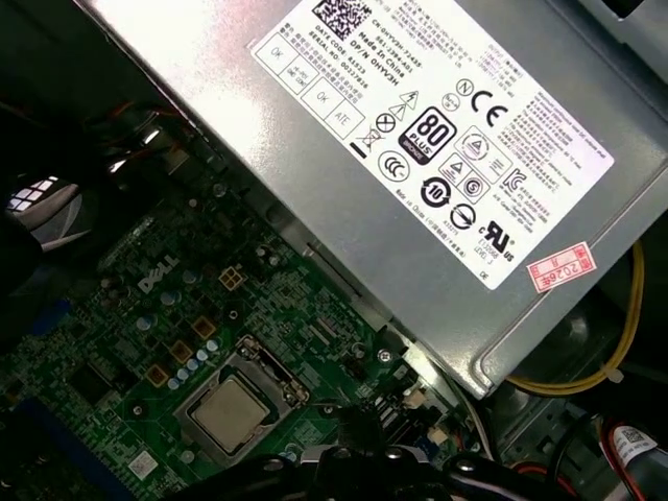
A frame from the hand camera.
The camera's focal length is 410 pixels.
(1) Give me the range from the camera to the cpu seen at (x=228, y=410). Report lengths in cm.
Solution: About 22.5 centimetres
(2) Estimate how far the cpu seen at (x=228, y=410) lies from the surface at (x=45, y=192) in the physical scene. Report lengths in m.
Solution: About 0.139 metres
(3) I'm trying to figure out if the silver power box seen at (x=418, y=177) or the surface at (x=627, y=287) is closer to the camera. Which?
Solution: The silver power box seen at (x=418, y=177)
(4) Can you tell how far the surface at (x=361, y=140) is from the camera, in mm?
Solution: About 94 millimetres
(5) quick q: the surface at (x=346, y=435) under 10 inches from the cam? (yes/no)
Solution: Yes
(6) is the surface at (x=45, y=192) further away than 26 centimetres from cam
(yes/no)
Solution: No
